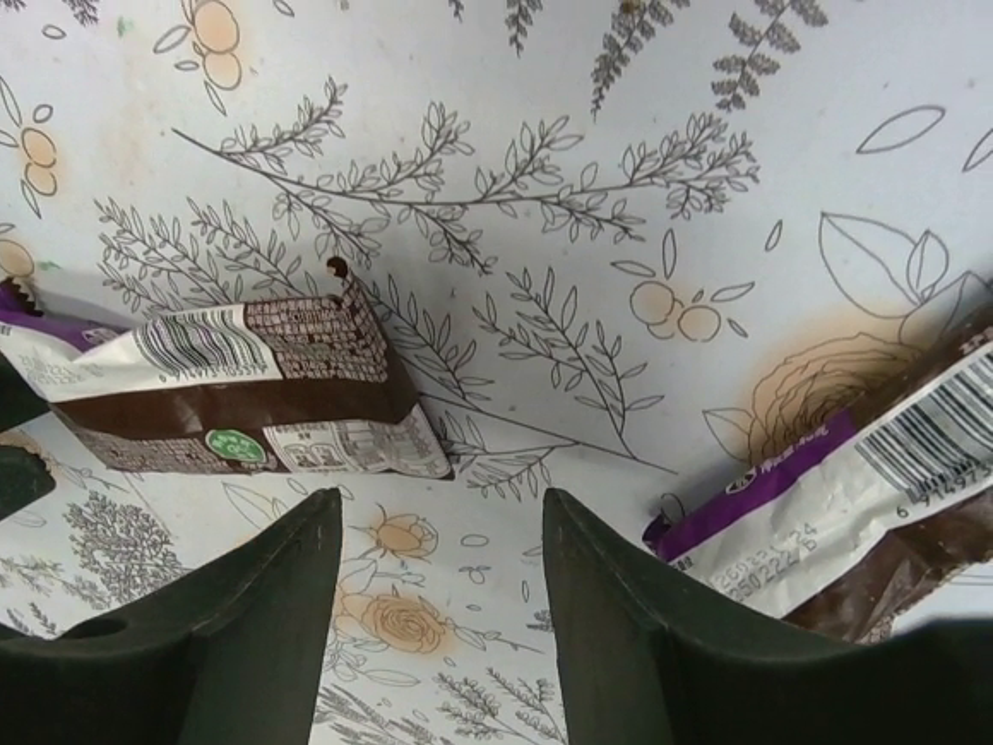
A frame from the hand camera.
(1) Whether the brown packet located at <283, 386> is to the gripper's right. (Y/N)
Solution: N
